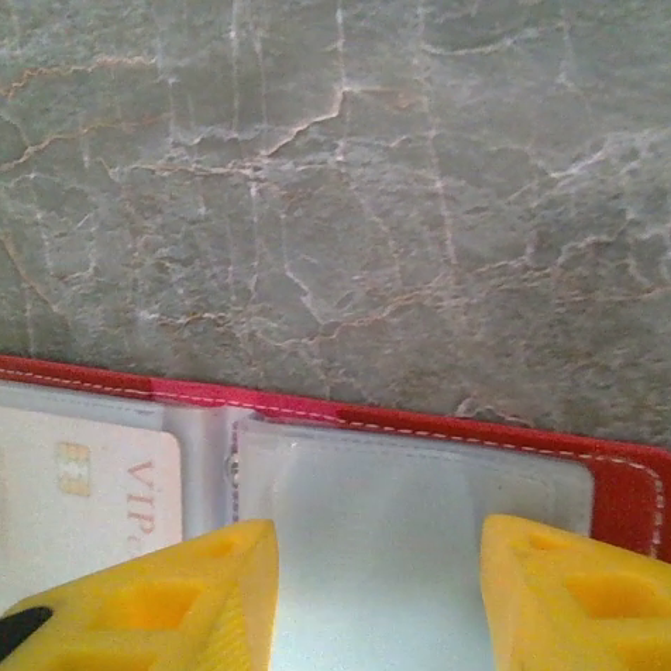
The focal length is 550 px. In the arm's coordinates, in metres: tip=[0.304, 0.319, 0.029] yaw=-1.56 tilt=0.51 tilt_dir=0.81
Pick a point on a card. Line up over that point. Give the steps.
Card: pixel (74, 495)
Where the gripper would land: (391, 523)
Offset right in the picture ≈ -0.072 m
Offset up in the picture ≈ -0.003 m
Picture right, in the arm's axes = (cos(yaw), sin(yaw)) = (cos(-1.56), sin(-1.56)) = (0.011, -1.000)
Picture up, in the arm's axes = (-sin(yaw), cos(yaw)) = (1.000, 0.011)
Move = offset right × picture right + offset up × picture up = -0.072 × (0.011, -1.000) + (-0.003) × (1.000, 0.011) = (-0.004, 0.072) m
Target = tip + move = (0.304, 0.319) + (-0.004, 0.072) = (0.300, 0.391) m
Distance to move = √((-0.004)² + 0.072²) = 0.072 m
Lined up before moving (within 0.02 m)? 0.072 ≥ 0.02, so no
